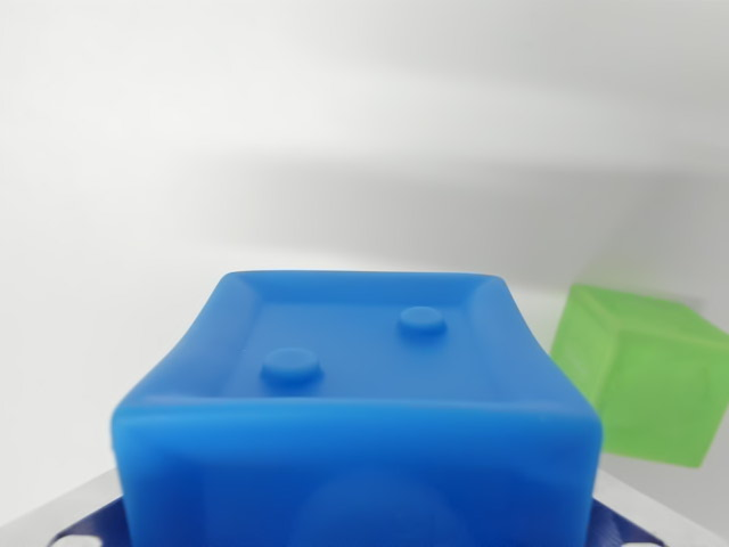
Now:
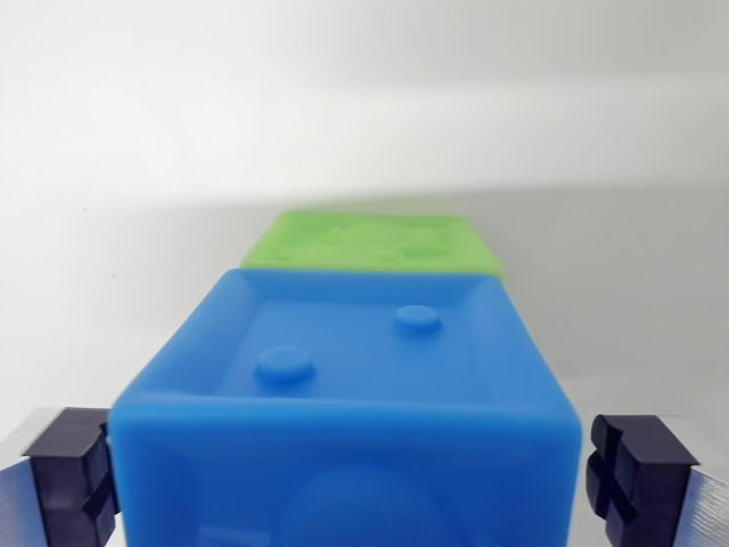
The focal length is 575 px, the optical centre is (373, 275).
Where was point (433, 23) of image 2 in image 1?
[698, 196]
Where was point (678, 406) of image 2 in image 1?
out of view
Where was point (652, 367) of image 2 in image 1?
out of view
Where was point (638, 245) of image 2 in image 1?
out of view
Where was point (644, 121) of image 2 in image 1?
out of view
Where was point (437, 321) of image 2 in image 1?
moved
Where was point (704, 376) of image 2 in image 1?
out of view
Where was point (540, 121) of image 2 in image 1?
out of view
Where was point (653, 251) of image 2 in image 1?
out of view
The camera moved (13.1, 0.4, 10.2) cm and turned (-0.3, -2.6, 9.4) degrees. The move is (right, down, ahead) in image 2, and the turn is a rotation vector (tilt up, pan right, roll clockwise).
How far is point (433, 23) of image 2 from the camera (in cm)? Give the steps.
Match in image 1: (698, 196)
Lens distortion: small
Without the rotation = (698, 196) rotated by (0.3, 2.6, -9.4) degrees = (715, 135)
Disparity in x = 715 - 433 = 282 px
Pixels from centre = 715 - 373 = 342 px
Depth = (focal length * move right - pixels from centre * move ahead) / disparity = (575 * 13.1 - 342 * 10.2) / 282 = (7532.5 - 3488.4) / 282 = 4044.1 / 282 = 14.3 cm
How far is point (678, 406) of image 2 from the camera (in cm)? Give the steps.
Match in image 1: out of view, so can't triangulate
Depth by eye ~ 17.7 cm
